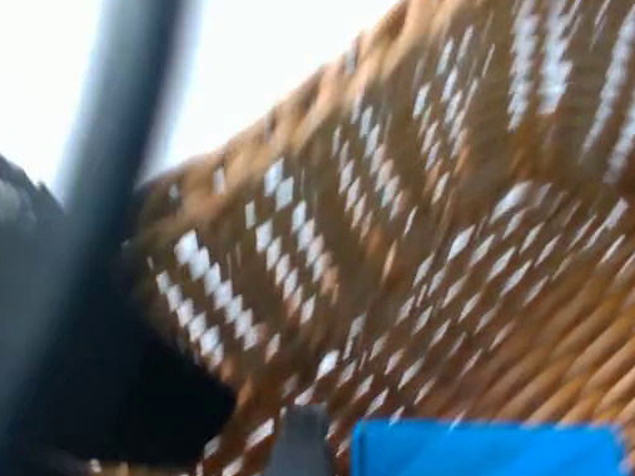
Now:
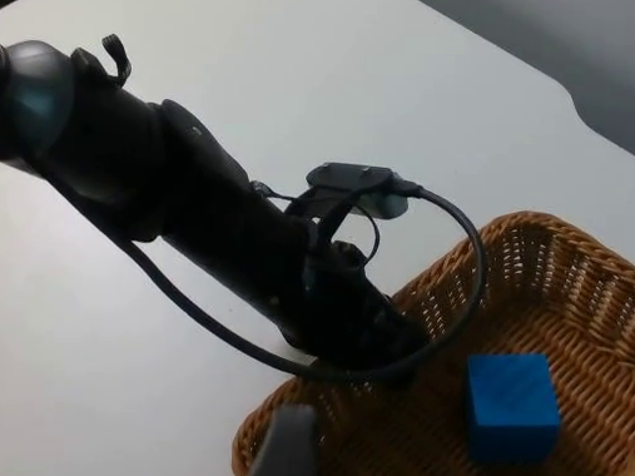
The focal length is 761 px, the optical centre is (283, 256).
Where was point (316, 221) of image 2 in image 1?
moved
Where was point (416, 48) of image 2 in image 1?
out of view
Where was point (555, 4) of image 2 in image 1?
out of view
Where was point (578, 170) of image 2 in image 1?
out of view
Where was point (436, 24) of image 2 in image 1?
out of view
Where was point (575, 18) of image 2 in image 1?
out of view
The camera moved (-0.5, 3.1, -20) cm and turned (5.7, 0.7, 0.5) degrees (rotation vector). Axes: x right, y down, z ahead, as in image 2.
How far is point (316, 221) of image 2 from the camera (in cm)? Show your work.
In image 1: it moved, so can't triangulate
Depth by eye ≈ 43.6 cm
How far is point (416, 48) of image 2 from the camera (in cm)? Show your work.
In image 1: out of view, so can't triangulate
Depth by eye ≈ 74.5 cm
